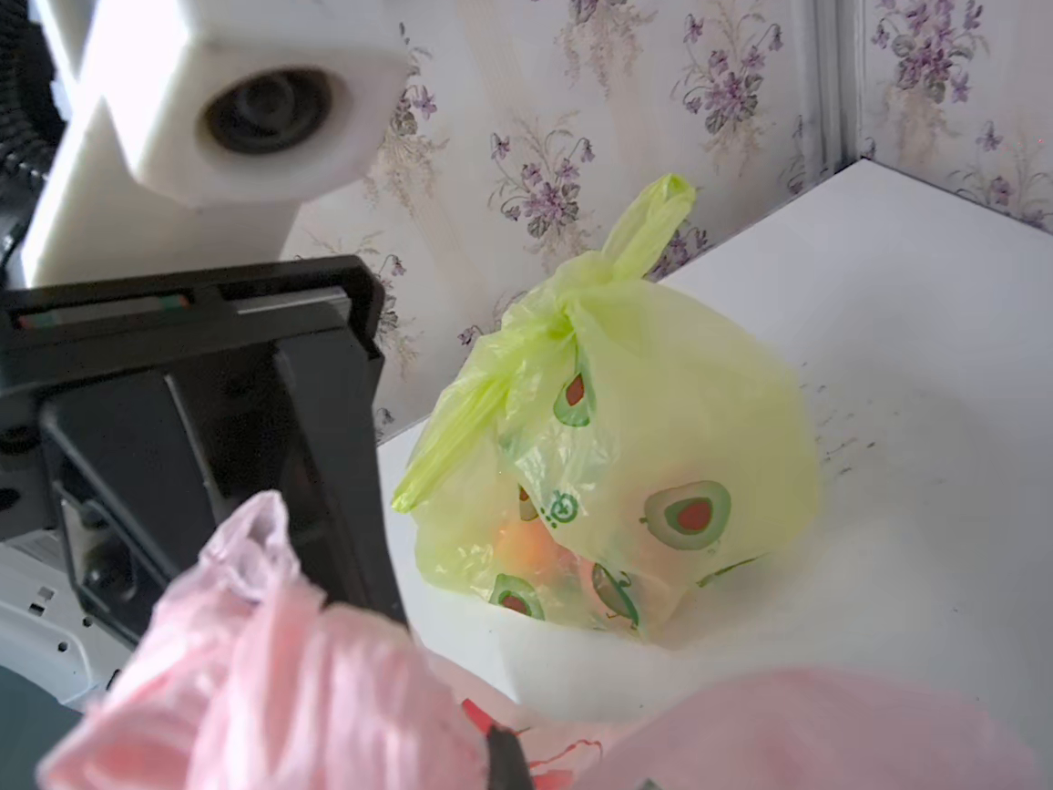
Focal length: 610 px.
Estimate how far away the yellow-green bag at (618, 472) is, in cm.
35.8
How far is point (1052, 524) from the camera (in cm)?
36.9
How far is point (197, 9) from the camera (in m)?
0.07
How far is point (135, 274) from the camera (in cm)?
13.1
